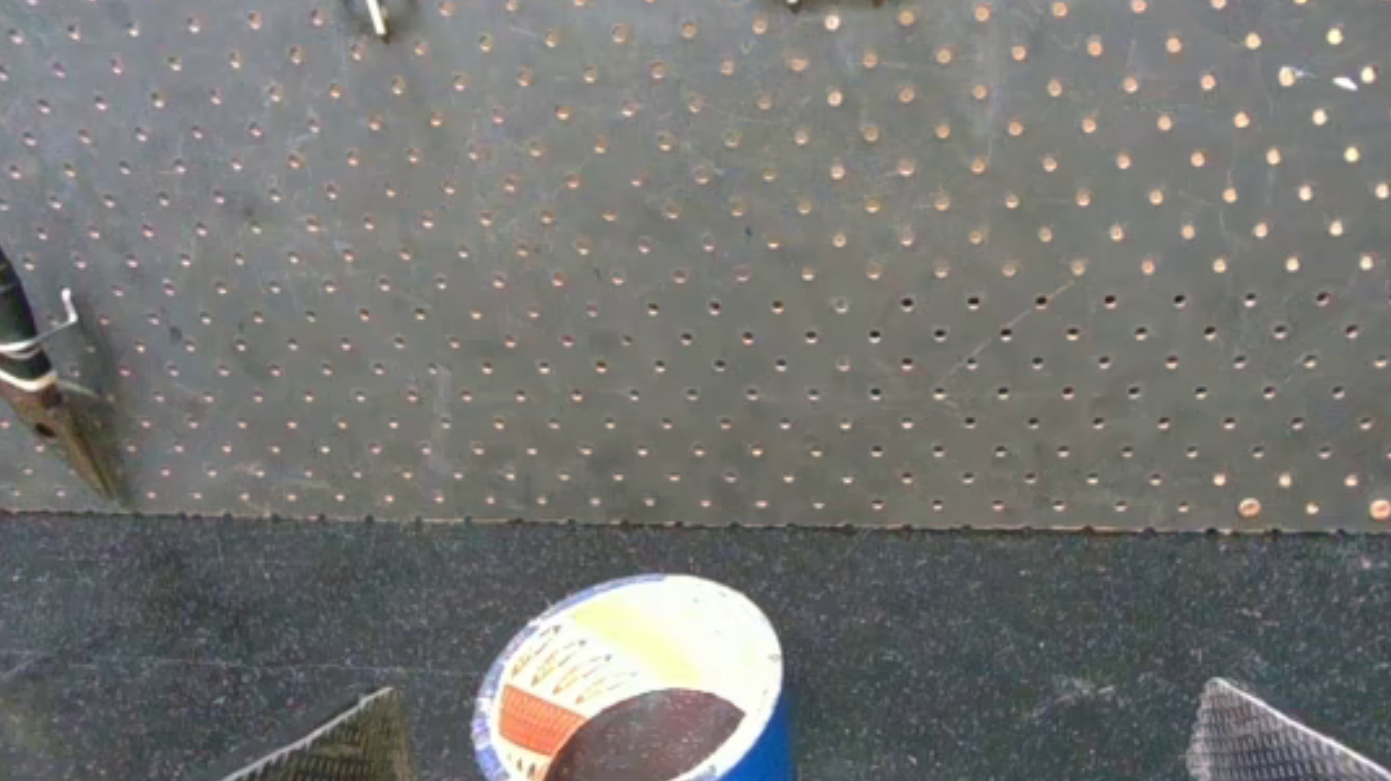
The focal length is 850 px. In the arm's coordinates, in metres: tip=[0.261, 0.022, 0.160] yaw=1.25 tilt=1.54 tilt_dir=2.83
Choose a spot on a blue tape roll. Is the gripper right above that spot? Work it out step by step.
Blue tape roll: at (663, 631)
Spot straight below the gripper: below the picture
Gap right in the picture ≈ -0.056 m
Gap up in the picture ≈ 0.135 m
Picture right, in the arm's axes = (cos(yaw), sin(yaw)) = (cos(1.25), sin(1.25)) = (0.315, 0.949)
Picture up, in the arm's axes = (-sin(yaw), cos(yaw)) = (-0.949, 0.315)
Move = gap right · picture right + gap up · picture up = -0.056 · (0.315, 0.949) + 0.135 · (-0.949, 0.315) = (-0.146, -0.011) m
Target = tip + move = (0.261, 0.022) + (-0.146, -0.011) = (0.115, 0.011) m
Distance to move = √((-0.146)² + (-0.011)²) = 0.146 m
Lined up (within 0.02 m)? 0.146 ≥ 0.02, so no
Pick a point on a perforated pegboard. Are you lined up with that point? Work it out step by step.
Perforated pegboard: at (1106, 242)
Spot straight below the gripper: below the picture
Gap right in the picture ≈ 0.108 m
Gap up in the picture ≈ 0.242 m
Picture right, in the arm's axes = (cos(yaw), sin(yaw)) = (cos(1.25), sin(1.25)) = (0.315, 0.949)
Picture up, in the arm's axes = (-sin(yaw), cos(yaw)) = (-0.949, 0.315)
Move = gap right · picture right + gap up · picture up = 0.108 · (0.315, 0.949) + 0.242 · (-0.949, 0.315) = (-0.196, 0.179) m
Target = tip + move = (0.261, 0.022) + (-0.196, 0.179) = (0.065, 0.201) m
Distance to move = √((-0.196)² + 0.179²) = 0.265 m
Lined up (within 0.02 m)? 0.265 ≥ 0.02, so no
